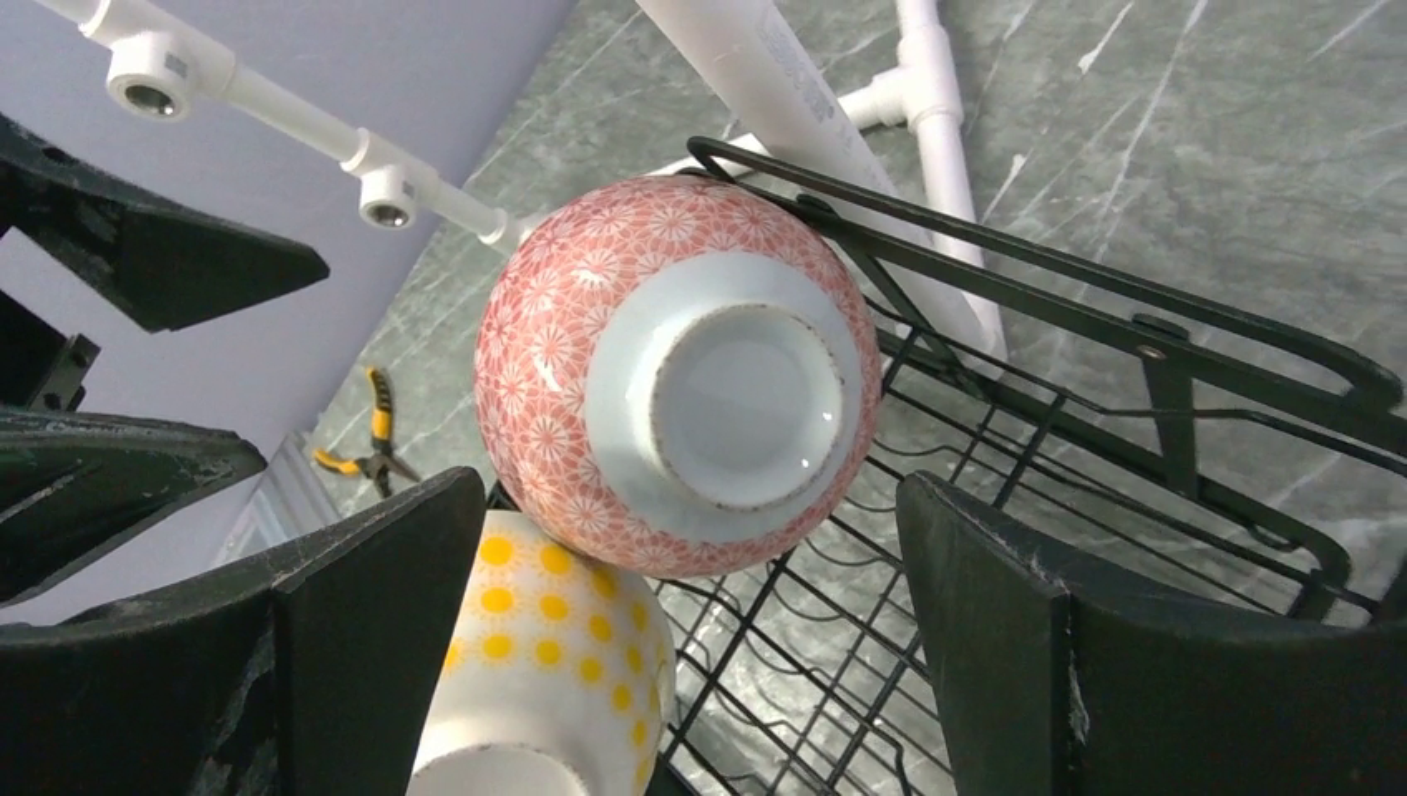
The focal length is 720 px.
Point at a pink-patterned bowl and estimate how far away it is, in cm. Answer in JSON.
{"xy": [676, 357], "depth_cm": 15.5}
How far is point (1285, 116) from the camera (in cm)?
37.0
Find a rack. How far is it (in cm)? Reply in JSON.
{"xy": [847, 670], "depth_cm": 40.9}
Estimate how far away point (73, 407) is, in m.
0.25
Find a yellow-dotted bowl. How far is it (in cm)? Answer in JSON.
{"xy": [555, 692], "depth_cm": 17.6}
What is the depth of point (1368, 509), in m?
0.31
